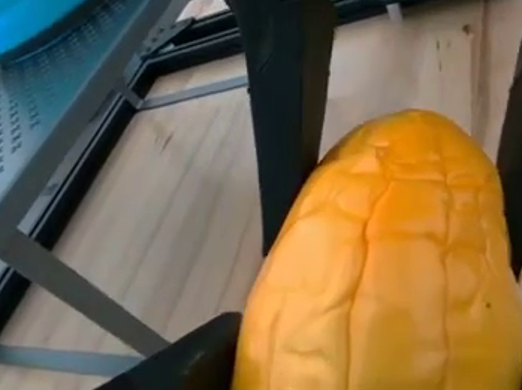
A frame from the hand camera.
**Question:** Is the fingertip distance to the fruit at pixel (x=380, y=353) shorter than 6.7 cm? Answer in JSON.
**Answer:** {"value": true}

